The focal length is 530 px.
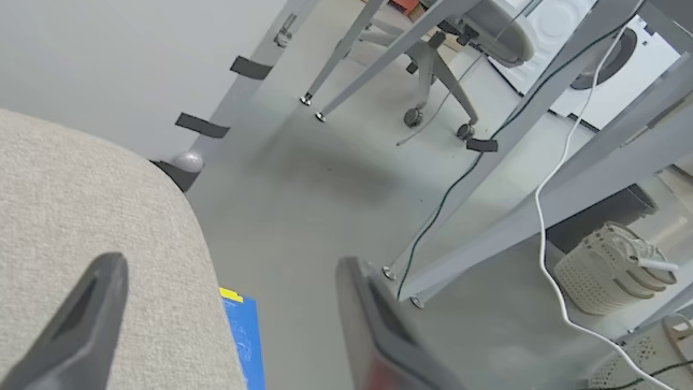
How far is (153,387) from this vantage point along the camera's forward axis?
0.269m

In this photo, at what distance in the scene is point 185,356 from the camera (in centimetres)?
30.5

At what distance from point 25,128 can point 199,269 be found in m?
0.161

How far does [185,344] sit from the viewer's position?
0.310 m

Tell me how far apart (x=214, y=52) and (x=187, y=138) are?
0.124m

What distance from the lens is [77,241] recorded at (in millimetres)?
294

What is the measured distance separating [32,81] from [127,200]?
0.254m

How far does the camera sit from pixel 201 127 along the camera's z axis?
625 mm

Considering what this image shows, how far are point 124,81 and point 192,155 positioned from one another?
0.144 m

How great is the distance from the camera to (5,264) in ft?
0.807

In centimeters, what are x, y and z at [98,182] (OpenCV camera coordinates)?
(-17.3, -1.0, 34.6)

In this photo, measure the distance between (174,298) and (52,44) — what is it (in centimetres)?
32.2

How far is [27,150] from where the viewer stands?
31.7 cm

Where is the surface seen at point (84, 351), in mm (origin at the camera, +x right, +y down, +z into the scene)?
(-40, 25, 75)

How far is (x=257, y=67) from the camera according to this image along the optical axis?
1.948 ft

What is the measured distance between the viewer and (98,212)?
1.062ft

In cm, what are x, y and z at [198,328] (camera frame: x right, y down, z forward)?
(-9.5, 8.8, 33.2)
